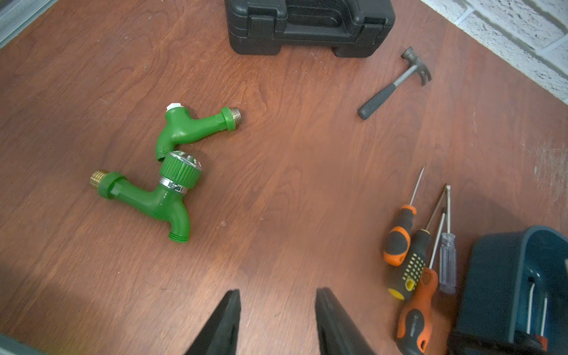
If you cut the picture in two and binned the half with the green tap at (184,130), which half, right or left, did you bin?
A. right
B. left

B

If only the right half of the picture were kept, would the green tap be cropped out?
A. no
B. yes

B

